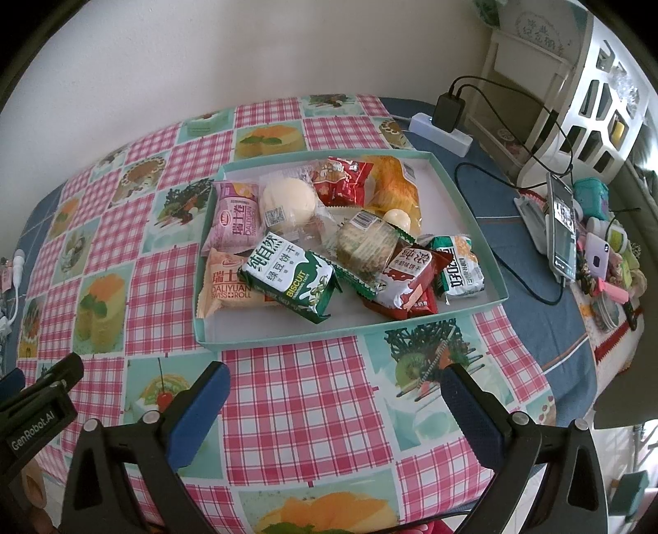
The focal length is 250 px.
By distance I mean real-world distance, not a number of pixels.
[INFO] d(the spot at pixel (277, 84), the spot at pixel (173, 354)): 529 mm.
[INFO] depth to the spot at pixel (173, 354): 202 mm.
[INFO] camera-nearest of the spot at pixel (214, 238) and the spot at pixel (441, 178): The spot at pixel (214, 238).
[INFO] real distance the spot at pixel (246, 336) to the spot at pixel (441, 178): 306 mm.
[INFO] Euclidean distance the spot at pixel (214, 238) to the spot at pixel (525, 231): 409 mm.
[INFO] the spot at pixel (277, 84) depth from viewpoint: 391 mm.
